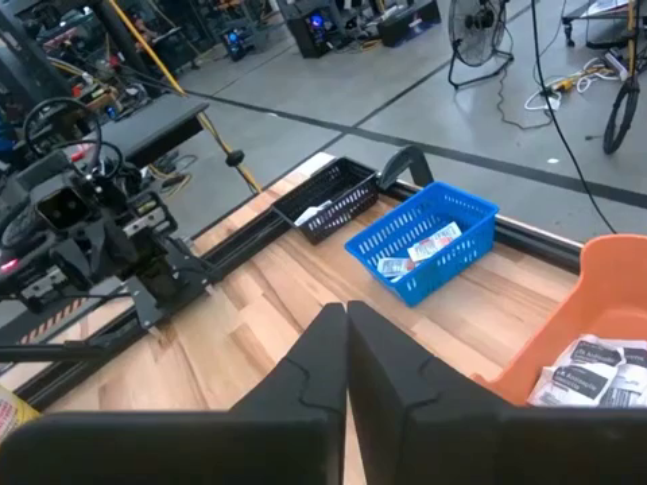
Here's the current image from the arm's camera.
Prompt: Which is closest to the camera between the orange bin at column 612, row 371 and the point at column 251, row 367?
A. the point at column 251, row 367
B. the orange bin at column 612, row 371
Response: B

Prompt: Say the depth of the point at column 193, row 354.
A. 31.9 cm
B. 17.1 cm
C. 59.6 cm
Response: C

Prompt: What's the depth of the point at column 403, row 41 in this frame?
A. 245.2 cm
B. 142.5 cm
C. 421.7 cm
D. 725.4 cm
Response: C

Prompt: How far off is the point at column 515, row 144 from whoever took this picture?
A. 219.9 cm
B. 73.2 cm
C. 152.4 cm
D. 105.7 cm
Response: A

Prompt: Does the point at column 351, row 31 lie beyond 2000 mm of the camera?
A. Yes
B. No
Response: A

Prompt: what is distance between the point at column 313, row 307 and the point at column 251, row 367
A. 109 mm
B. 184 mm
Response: A

